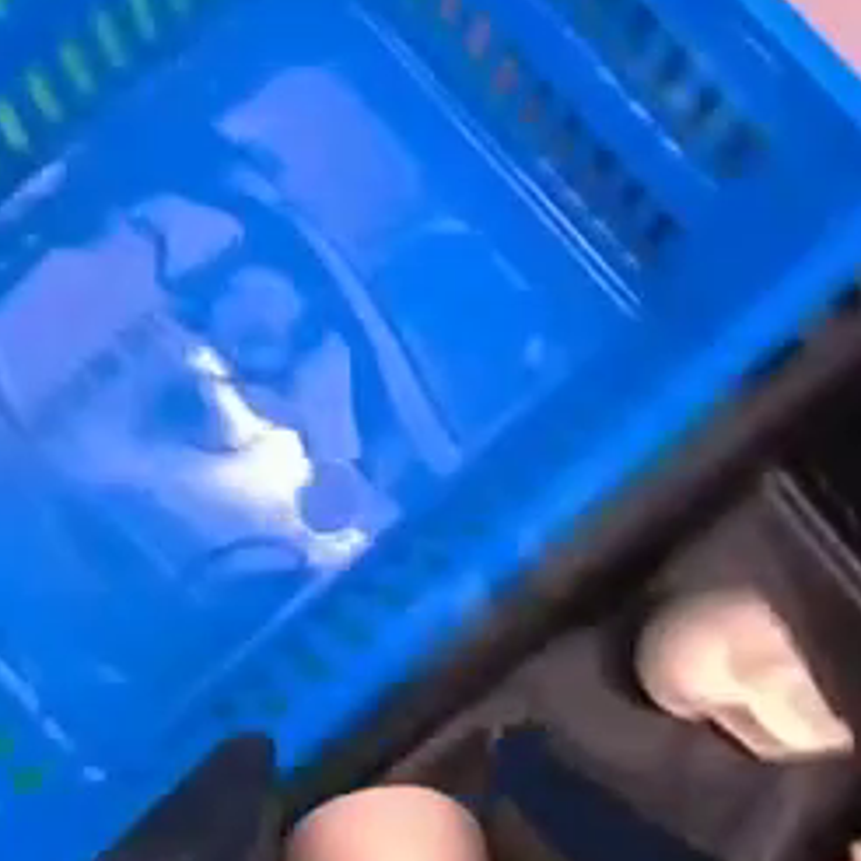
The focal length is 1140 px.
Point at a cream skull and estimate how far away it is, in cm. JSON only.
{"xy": [722, 659], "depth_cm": 17.7}
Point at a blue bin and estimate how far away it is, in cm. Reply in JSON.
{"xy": [113, 306], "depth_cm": 19.0}
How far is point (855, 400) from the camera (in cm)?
16.3
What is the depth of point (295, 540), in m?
0.186
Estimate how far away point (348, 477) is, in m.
0.187
